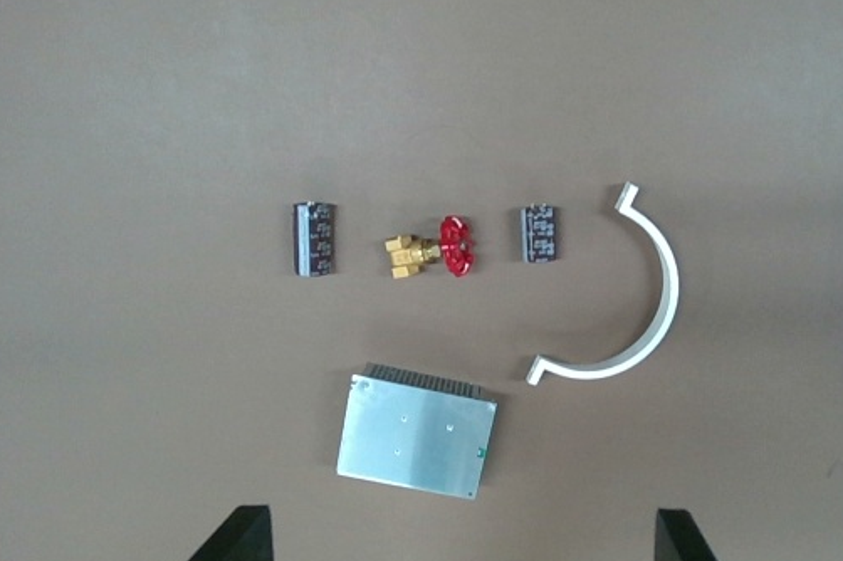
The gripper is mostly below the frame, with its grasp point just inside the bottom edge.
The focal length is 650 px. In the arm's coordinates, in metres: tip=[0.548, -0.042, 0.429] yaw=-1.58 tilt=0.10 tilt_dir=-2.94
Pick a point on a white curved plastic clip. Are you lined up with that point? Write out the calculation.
White curved plastic clip: pixel (638, 350)
Spot straight below the gripper: (482, 276)
Offset right in the picture ≈ 0.139 m
Offset up in the picture ≈ -0.067 m
Picture right, in the arm's axes = (cos(yaw), sin(yaw)) = (cos(-1.58), sin(-1.58)) = (-0.009, -1.000)
Picture up, in the arm's axes = (-sin(yaw), cos(yaw)) = (1.000, -0.009)
Move = offset right × picture right + offset up × picture up = 0.139 × (-0.009, -1.000) + (-0.067) × (1.000, -0.009) = (-0.068, -0.138) m
Goal = tip + move = (0.548, -0.042) + (-0.068, -0.138) = (0.480, -0.180) m
Distance to move = √((-0.068)² + (-0.138)²) = 0.154 m
Lined up (within 0.02 m)? 0.154 ≥ 0.02, so no
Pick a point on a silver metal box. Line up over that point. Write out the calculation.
Silver metal box: pixel (418, 429)
Spot straight below the gripper: (482, 276)
Offset right in the picture ≈ -0.060 m
Offset up in the picture ≈ -0.131 m
Picture right, in the arm's axes = (cos(yaw), sin(yaw)) = (cos(-1.58), sin(-1.58)) = (-0.009, -1.000)
Picture up, in the arm's axes = (-sin(yaw), cos(yaw)) = (1.000, -0.009)
Move = offset right × picture right + offset up × picture up = -0.060 × (-0.009, -1.000) + (-0.131) × (1.000, -0.009) = (-0.130, 0.061) m
Goal = tip + move = (0.548, -0.042) + (-0.130, 0.061) = (0.418, 0.019) m
Distance to move = √((-0.130)² + 0.061²) = 0.144 m
Lined up to begin with (within 0.02 m)? 0.144 ≥ 0.02, so no
